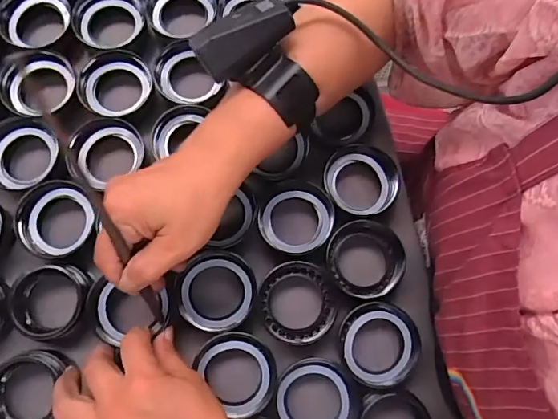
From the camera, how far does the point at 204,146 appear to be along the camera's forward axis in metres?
0.334

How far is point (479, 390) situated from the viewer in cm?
30.1

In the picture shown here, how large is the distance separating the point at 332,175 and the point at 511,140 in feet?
0.557

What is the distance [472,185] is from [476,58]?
0.084 metres

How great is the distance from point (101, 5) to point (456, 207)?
38.9 centimetres

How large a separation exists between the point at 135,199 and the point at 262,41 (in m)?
0.137

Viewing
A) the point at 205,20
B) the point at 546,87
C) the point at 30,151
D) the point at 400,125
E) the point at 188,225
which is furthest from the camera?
the point at 400,125

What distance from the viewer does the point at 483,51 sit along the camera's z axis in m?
0.301

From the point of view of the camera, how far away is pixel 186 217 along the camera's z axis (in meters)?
0.313

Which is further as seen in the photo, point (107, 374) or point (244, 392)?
point (244, 392)

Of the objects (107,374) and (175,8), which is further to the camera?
(175,8)

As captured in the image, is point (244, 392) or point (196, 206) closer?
point (196, 206)

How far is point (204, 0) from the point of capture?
1.538ft

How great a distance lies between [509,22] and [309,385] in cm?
30.8

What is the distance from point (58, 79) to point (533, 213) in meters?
0.432

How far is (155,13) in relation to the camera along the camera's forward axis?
46.9cm

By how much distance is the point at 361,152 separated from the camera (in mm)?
423

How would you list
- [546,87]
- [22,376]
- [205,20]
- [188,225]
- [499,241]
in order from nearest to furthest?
[546,87] < [499,241] < [188,225] < [22,376] < [205,20]

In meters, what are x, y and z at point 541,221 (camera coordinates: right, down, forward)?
(0.152, 0.007, 0.267)

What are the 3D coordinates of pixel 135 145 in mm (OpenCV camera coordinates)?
(-135, -60, 430)

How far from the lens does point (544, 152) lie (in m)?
0.261

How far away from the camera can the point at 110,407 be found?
1.007ft

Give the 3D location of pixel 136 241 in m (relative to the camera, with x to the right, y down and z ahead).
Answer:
(-0.099, 0.022, 0.319)
